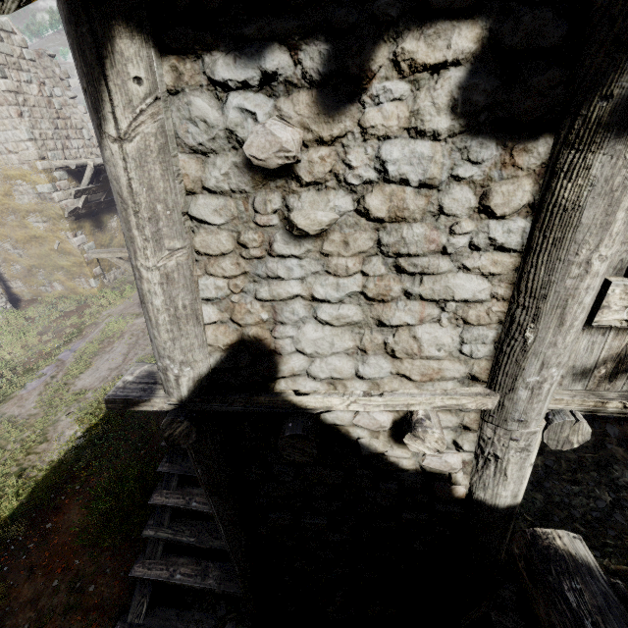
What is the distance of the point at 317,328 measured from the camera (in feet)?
7.60

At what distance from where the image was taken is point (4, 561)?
6.50 metres

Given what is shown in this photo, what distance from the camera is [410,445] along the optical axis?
247cm

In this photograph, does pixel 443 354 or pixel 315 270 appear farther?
pixel 443 354

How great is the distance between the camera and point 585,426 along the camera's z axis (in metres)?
2.29

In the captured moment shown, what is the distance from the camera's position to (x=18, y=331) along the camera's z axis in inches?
585

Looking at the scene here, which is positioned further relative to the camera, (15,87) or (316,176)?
(15,87)

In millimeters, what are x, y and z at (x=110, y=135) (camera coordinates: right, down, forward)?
(-1132, -990, 1745)

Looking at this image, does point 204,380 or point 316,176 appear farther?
point 204,380

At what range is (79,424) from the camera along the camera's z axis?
936cm

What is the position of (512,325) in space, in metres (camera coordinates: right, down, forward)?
(1.30, 0.07, 2.05)

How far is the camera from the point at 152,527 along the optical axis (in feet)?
19.1

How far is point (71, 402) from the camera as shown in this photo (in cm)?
1005

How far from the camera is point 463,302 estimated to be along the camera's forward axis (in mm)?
2090

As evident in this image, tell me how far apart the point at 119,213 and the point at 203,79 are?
964 mm

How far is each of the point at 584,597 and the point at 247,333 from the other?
235 centimetres

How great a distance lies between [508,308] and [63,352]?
1541 centimetres

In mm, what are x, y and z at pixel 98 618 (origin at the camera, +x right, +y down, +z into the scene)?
(-3834, 5424, 5590)

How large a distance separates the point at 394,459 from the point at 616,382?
1.80m

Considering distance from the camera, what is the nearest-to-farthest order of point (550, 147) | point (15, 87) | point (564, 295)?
point (550, 147) → point (564, 295) → point (15, 87)

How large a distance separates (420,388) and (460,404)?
30 centimetres

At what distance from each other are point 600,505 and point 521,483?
14.6 feet

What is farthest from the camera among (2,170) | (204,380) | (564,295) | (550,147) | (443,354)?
(2,170)
